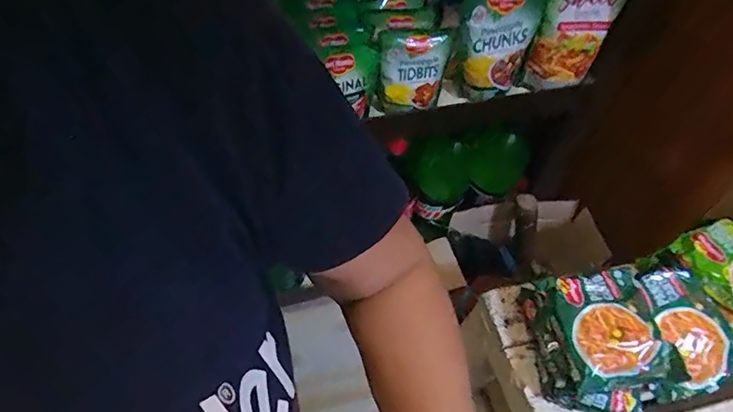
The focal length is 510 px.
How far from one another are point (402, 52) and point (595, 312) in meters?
0.374

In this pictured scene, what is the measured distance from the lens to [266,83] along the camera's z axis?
9.71 inches

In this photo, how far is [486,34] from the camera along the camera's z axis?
63.6cm

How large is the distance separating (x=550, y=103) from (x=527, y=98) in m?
0.038

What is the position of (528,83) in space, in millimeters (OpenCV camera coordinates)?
(227, -172, 714)

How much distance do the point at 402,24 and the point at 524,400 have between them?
1.552ft

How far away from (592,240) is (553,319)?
37.4cm

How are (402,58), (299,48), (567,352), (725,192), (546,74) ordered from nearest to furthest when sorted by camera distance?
(299,48), (567,352), (402,58), (546,74), (725,192)

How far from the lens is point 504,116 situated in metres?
0.768

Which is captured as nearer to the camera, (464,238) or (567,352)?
(567,352)

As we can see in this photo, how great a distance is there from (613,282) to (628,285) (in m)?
0.022

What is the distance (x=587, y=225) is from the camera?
89.0 cm

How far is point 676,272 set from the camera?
61.2 centimetres

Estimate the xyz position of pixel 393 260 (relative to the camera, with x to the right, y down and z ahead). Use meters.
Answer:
(0.018, 0.036, 0.334)

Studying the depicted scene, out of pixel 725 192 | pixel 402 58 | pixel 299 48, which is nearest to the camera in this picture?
pixel 299 48

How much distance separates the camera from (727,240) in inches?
24.67

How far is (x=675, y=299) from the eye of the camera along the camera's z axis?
608mm

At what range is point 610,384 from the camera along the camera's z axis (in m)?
0.550

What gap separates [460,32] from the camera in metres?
0.645

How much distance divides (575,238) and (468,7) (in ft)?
1.592

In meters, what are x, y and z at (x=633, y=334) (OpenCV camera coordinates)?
(0.284, 0.137, 0.543)

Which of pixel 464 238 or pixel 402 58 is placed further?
pixel 464 238

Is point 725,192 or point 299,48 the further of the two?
point 725,192
